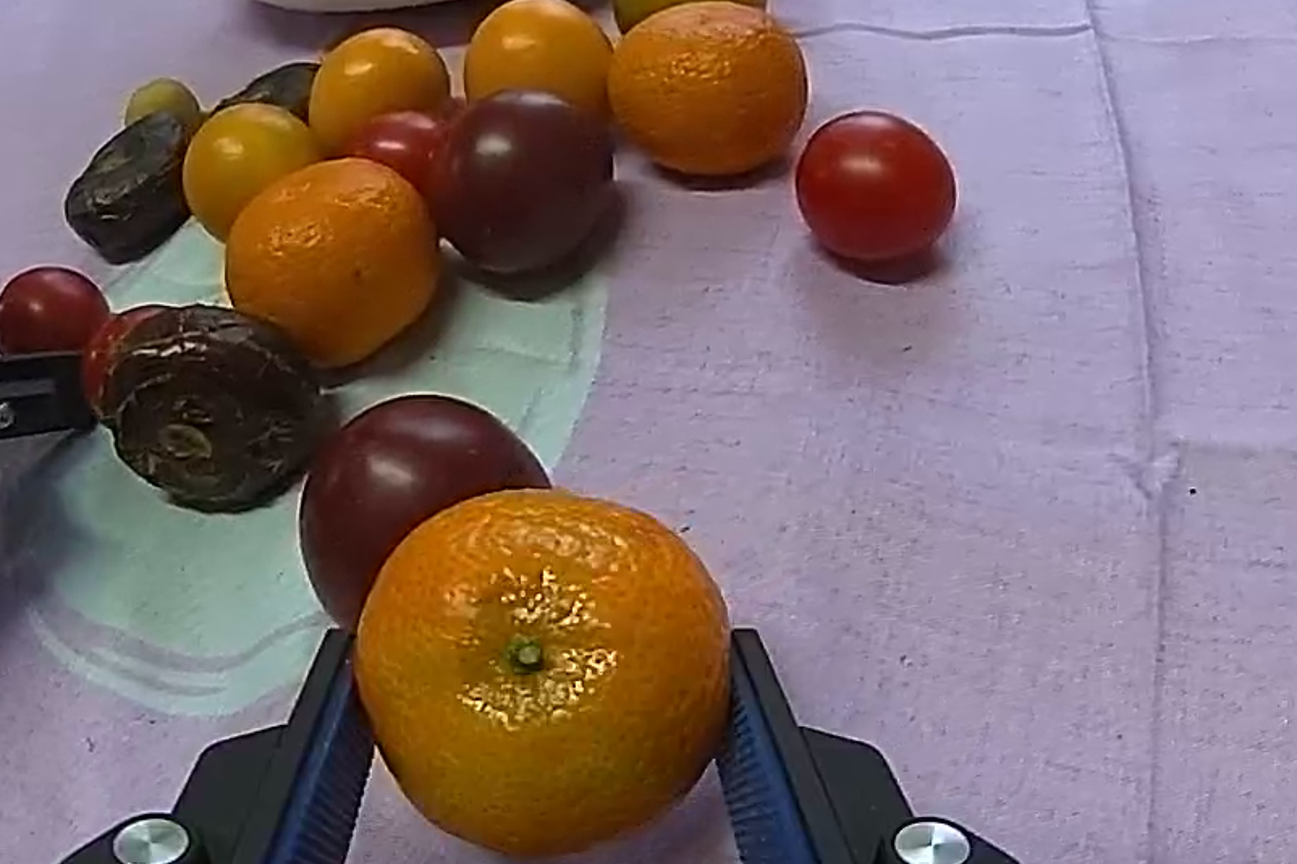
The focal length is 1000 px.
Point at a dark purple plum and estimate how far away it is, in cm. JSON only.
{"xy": [413, 474], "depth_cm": 13.8}
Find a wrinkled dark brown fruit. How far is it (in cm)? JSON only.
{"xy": [211, 408], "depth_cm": 17.4}
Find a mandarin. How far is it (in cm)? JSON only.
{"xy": [540, 667], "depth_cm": 9.7}
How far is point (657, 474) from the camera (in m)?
0.17
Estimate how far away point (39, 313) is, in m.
0.22
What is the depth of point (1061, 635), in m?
0.13
